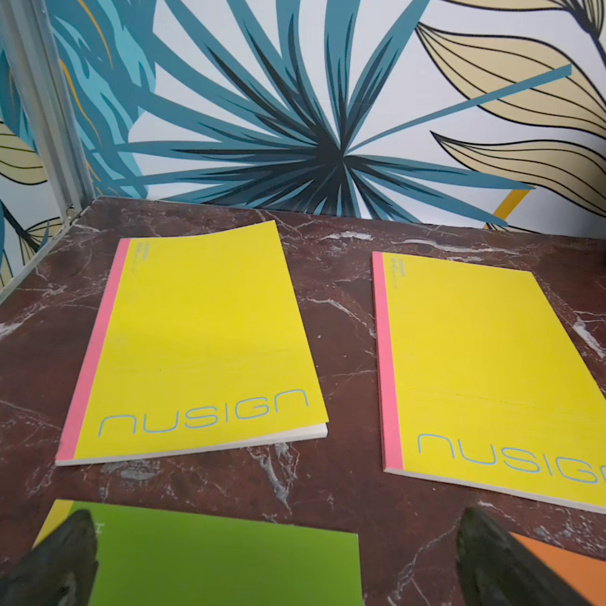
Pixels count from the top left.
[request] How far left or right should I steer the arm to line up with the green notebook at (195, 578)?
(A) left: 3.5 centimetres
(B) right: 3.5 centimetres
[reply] A
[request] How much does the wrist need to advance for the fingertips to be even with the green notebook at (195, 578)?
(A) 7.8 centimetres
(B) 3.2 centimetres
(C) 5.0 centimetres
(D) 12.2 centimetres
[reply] B
